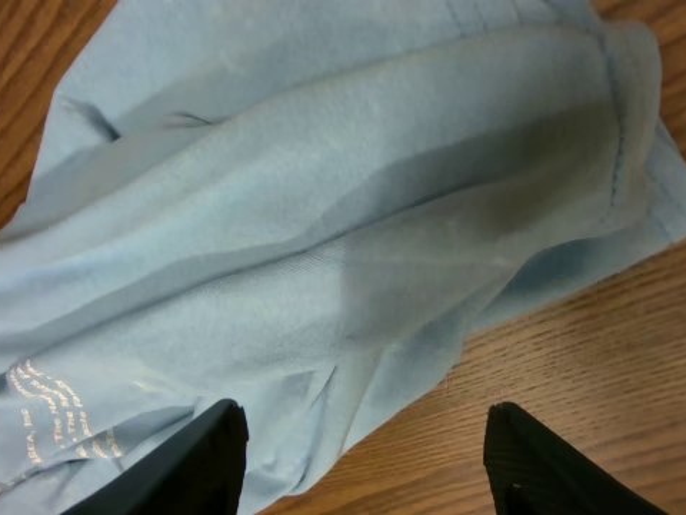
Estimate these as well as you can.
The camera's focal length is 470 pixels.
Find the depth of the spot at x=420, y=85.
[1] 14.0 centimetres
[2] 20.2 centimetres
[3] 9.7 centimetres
[1] 14.0 centimetres
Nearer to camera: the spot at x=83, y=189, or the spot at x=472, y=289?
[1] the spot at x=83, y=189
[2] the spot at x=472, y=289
[2] the spot at x=472, y=289
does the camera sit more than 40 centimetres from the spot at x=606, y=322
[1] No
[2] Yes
[1] No
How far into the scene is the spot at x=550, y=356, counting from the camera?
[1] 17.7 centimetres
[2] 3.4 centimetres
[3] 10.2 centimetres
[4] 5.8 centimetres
[1] 17.7 centimetres
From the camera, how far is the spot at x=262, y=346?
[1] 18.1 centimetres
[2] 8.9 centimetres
[1] 18.1 centimetres
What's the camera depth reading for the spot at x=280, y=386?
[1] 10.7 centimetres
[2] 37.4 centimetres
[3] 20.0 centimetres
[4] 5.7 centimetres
[3] 20.0 centimetres
